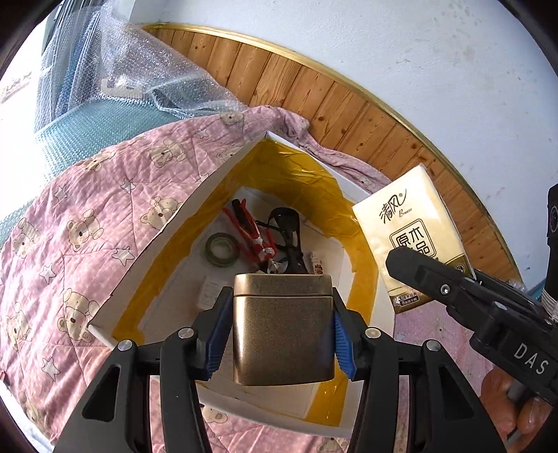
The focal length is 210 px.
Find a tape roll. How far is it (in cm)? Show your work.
Pixel: (221, 246)
Endpoints: (204, 250), (239, 250)
Apparent size = 239 - 204 = 35 px
Actual size: about 4.7 cm
Depth = focal length * actual size / apparent size = 210 * 4.7 / 35 = 28.2 cm
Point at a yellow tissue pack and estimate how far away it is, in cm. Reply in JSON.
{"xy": [407, 213], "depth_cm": 10.3}
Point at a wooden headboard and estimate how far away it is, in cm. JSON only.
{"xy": [349, 120], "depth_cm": 46.5}
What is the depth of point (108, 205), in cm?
23.8
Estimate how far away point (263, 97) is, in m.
0.497
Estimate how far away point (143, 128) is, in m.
0.373
